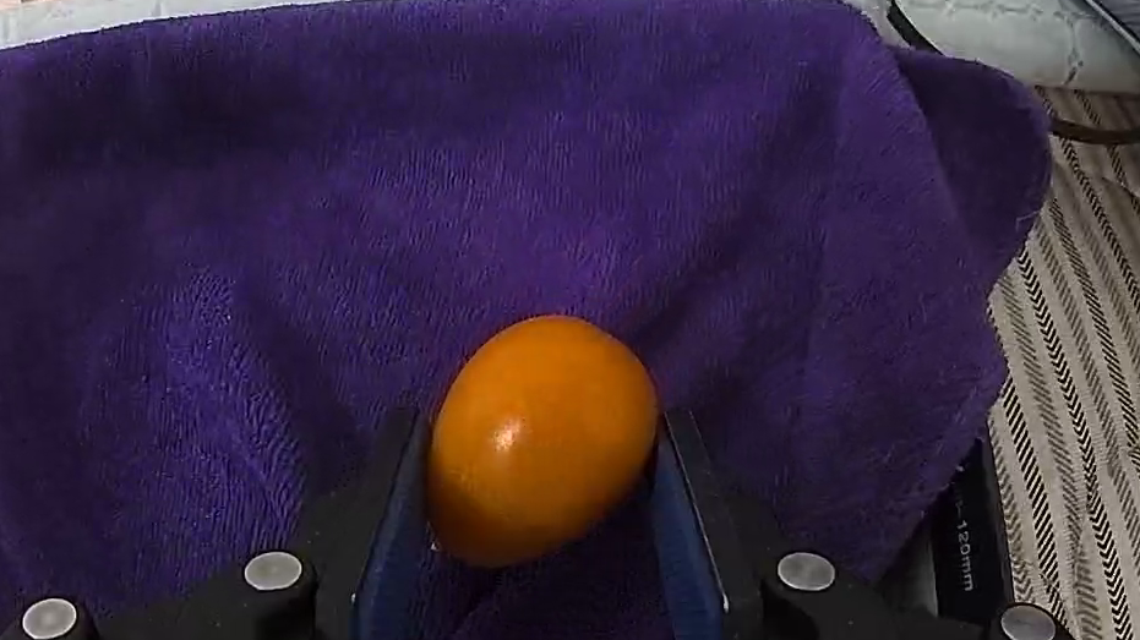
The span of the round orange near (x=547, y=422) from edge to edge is 30 millimeters.
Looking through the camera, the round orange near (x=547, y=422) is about 103 millimeters away.
